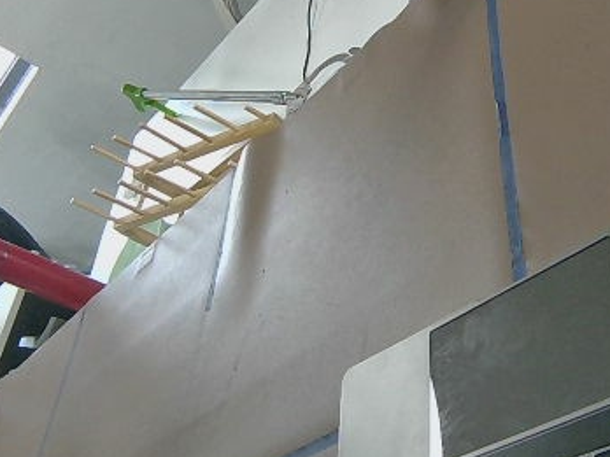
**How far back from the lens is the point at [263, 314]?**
71.3 cm.

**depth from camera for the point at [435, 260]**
53.5 cm.

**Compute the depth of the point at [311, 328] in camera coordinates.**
63.5 cm.

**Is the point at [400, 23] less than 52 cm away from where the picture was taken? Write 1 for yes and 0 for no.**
0

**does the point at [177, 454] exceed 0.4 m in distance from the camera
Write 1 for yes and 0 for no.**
1

